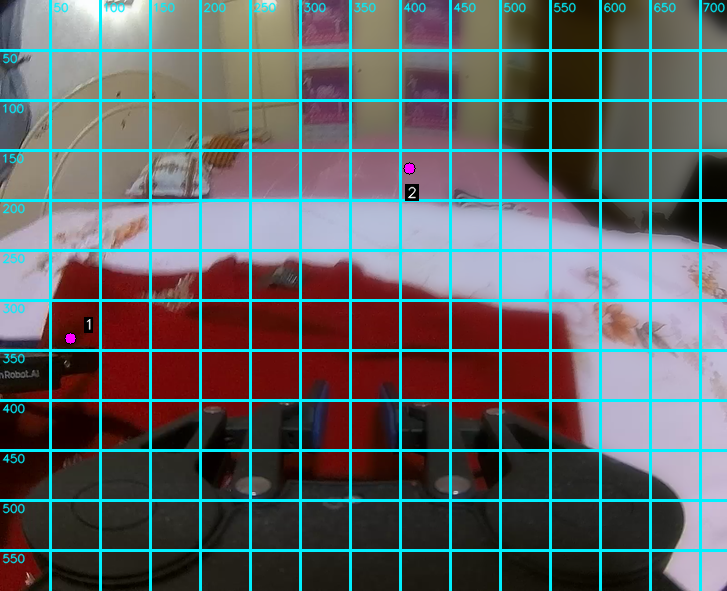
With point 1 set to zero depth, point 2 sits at 101.2 centimeters.
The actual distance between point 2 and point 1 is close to 124.5 centimeters.
